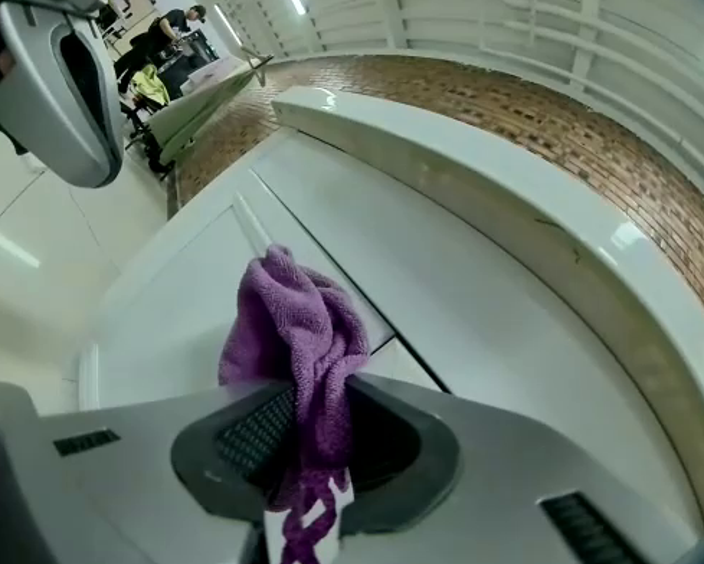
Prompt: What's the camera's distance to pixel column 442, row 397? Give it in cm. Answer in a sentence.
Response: The photo places pixel column 442, row 397 at a depth of 7.7 centimeters.

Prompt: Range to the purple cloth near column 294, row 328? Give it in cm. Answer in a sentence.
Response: The distance from the camera to the purple cloth near column 294, row 328 is 10.2 centimeters.

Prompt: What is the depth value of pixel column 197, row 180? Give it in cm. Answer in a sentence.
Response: Pixel column 197, row 180 has a depth from the camera of 127.8 centimeters.

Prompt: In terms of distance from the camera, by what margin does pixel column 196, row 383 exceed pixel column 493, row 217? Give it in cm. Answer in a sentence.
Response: Subtracting the depth of pixel column 493, row 217 from that of pixel column 196, row 383 gives 2.5 centimeters.

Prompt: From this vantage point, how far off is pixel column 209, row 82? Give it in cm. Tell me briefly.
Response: Pixel column 209, row 82 is at a depth of 131.4 centimeters.

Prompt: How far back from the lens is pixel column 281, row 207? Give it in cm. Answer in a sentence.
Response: Relative to the camera, pixel column 281, row 207 sits at a depth of 20.2 centimeters.

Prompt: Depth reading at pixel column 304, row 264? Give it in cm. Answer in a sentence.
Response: Seen from the camera, pixel column 304, row 264 lies at a depth of 16.9 centimeters.

